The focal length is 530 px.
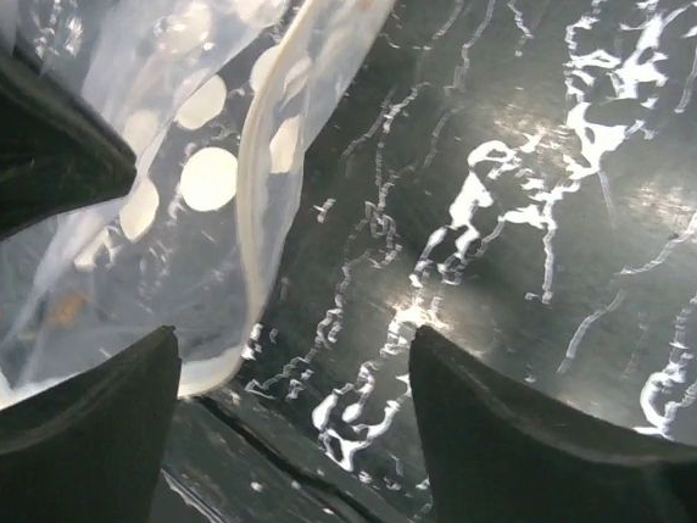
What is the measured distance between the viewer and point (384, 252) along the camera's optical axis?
1.033 ft

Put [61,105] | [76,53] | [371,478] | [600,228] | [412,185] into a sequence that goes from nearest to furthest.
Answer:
[61,105]
[600,228]
[412,185]
[371,478]
[76,53]

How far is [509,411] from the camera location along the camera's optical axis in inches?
3.48

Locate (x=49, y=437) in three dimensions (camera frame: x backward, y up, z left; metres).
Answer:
(-0.069, -0.024, 0.041)

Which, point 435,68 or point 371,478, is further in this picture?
point 371,478

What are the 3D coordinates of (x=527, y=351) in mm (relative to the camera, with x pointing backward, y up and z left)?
(-299, -50, -97)

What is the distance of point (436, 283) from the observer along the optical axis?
0.31 m

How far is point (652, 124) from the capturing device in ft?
0.89

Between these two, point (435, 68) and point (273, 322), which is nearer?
point (435, 68)

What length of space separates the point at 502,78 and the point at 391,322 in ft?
0.48

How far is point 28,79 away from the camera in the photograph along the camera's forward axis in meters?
0.10

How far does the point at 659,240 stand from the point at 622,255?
0.02 meters

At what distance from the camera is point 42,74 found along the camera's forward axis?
0.382 feet

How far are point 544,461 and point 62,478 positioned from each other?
0.07 meters

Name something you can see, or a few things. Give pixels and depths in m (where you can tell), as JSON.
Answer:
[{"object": "bag", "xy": [196, 178]}, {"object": "table", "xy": [574, 215], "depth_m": 0.286}]

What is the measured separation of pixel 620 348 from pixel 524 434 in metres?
0.24

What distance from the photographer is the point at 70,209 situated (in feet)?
0.48

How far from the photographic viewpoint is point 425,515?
1.064 feet
